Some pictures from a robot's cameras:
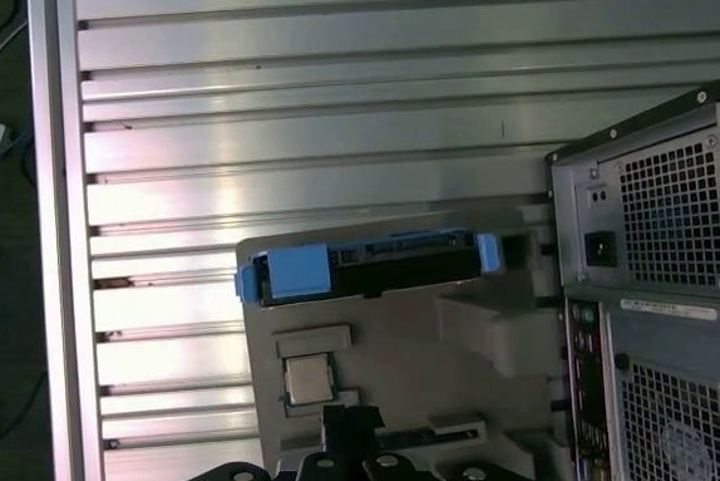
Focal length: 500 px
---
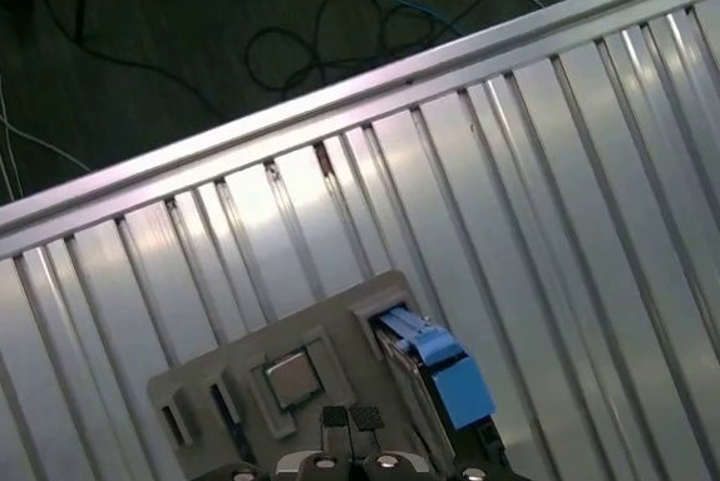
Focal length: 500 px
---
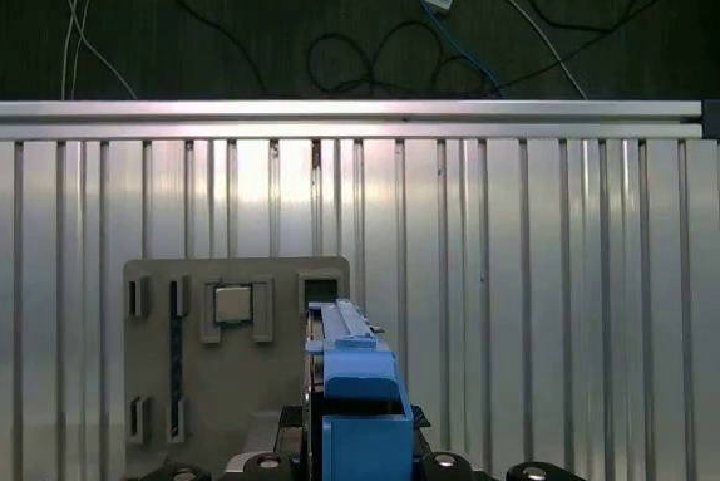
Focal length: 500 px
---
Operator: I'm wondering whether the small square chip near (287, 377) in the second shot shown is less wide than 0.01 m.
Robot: no
